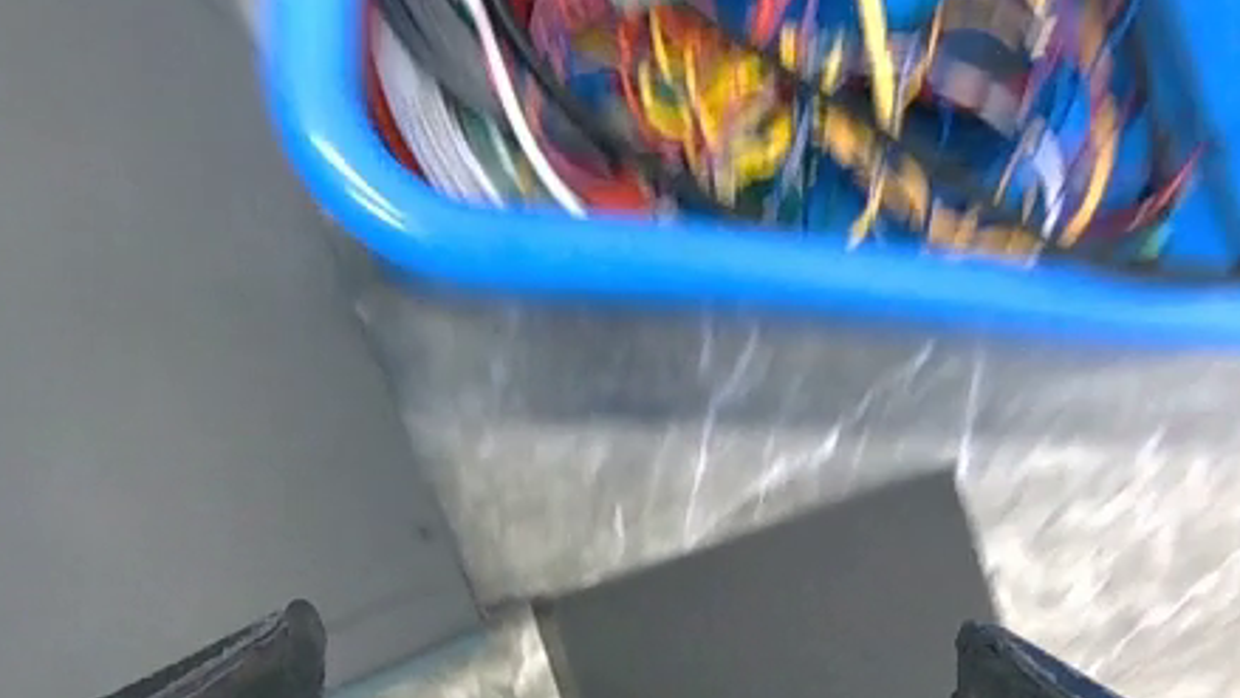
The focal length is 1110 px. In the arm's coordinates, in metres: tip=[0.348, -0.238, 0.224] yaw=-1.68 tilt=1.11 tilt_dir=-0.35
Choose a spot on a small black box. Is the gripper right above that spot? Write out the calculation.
Small black box: at (755, 685)
Spot straight below the gripper: (399, 671)
Error right in the image: about 0.117 m
Error up in the image: about -0.001 m
Image right, in the arm's axes = (cos(yaw), sin(yaw)) = (cos(-1.68), sin(-1.68)) = (-0.109, -0.994)
Image up, in the arm's axes = (-sin(yaw), cos(yaw)) = (0.994, -0.109)
Move = error right * image right + error up * image up = 0.117 * (-0.109, -0.994) + (-0.001) * (0.994, -0.109) = (-0.014, -0.116) m
Target = tip + move = (0.348, -0.238) + (-0.014, -0.116) = (0.334, -0.354) m
Length of the move = sqrt((-0.014)^2 + (-0.116)^2) = 0.117 m
Lined up (within 0.02 m)? 0.117 >= 0.02, so no
